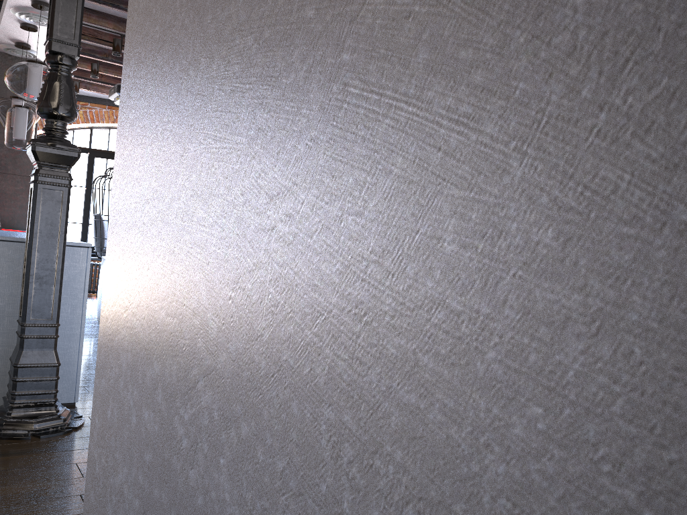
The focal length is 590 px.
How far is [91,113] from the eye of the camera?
818cm

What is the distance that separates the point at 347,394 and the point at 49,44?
2.77 meters

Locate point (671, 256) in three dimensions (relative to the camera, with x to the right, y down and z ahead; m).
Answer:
(0.13, 0.00, 0.24)

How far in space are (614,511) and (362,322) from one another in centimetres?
20

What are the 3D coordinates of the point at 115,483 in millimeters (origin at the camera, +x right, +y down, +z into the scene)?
(-353, 345, 923)

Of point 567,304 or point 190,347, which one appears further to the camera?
point 190,347

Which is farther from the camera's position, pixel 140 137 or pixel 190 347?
pixel 140 137

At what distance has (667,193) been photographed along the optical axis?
0.25m

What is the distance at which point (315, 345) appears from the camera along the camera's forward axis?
0.47 metres

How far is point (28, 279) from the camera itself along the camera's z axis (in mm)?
2626

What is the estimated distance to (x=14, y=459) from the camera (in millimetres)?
2302

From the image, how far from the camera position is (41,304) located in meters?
2.67

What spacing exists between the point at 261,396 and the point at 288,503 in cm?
10

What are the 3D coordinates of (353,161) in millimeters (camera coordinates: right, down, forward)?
(7, -74, 443)

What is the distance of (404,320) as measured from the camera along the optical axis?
381 mm

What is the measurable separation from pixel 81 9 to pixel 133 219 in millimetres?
2208

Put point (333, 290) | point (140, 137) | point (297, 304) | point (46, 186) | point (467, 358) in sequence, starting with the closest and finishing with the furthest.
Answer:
point (467, 358) < point (333, 290) < point (297, 304) < point (140, 137) < point (46, 186)

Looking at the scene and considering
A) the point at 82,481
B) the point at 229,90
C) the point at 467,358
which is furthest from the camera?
the point at 82,481

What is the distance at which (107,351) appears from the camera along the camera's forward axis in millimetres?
1030

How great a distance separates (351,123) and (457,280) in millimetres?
166

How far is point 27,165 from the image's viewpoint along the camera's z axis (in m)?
5.49

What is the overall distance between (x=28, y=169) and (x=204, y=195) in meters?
5.58

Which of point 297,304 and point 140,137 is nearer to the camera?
point 297,304
